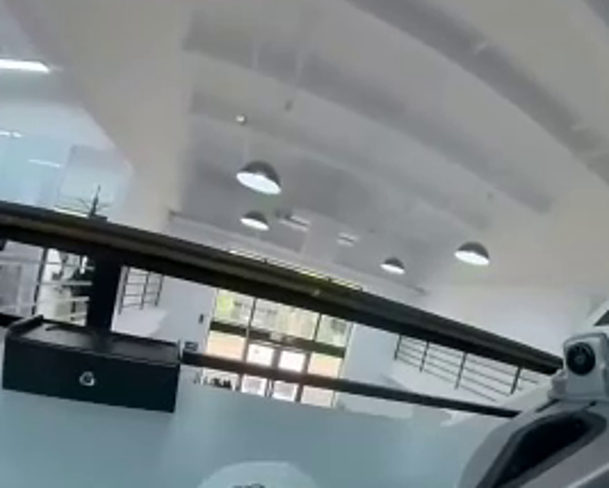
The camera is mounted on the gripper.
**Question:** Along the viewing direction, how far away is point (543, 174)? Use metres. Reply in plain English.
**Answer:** I'd say 4.22 meters.

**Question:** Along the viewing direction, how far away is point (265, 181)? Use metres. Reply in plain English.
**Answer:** I'd say 4.32 meters.

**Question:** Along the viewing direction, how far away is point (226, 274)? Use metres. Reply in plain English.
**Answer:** I'd say 0.76 meters.

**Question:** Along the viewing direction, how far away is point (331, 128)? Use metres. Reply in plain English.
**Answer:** I'd say 5.03 meters.

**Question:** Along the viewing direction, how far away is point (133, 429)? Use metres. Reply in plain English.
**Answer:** I'd say 0.39 meters.

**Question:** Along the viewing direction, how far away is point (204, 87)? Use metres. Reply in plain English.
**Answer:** I'd say 4.95 meters.

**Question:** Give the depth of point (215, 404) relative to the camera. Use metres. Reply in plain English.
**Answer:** It's 0.55 meters away.

